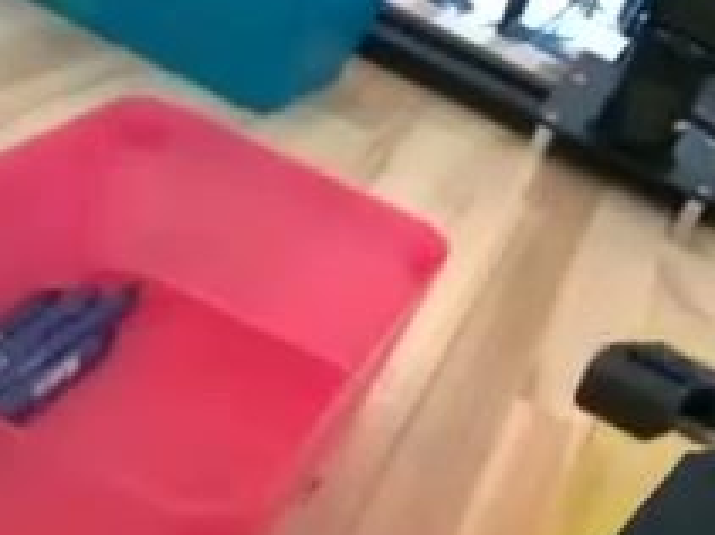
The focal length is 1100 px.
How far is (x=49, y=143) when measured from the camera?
0.377 meters

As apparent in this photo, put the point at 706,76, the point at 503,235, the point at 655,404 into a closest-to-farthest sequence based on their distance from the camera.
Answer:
the point at 655,404 < the point at 503,235 < the point at 706,76

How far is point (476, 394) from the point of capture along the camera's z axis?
452 millimetres

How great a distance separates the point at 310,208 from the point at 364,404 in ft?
0.246

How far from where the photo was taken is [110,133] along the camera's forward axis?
411mm

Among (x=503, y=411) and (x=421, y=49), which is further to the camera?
(x=421, y=49)

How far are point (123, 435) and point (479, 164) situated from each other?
1.129 feet

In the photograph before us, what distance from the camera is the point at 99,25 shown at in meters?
0.631

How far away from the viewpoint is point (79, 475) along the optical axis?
10.20 inches

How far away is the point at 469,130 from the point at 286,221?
0.302 metres

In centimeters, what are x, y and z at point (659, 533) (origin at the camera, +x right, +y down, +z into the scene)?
(2.3, 2.0, 8.1)

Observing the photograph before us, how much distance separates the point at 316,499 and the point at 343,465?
0.022 metres

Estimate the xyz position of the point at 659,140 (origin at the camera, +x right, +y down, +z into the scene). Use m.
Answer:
(0.200, -0.085, 0.713)

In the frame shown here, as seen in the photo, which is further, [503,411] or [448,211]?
[448,211]

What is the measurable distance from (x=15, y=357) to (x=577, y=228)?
13.75 inches

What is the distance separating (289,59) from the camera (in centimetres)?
61.0

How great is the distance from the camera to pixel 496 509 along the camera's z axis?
15.46 inches

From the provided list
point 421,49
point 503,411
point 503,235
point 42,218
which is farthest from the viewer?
point 421,49

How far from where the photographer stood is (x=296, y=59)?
61.7 centimetres

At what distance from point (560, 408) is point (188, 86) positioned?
277 millimetres

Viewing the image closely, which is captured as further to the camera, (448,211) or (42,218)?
(448,211)

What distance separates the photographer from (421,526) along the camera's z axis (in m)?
0.373

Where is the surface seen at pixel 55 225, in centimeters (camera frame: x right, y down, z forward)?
(-9.7, -1.4, 40.1)
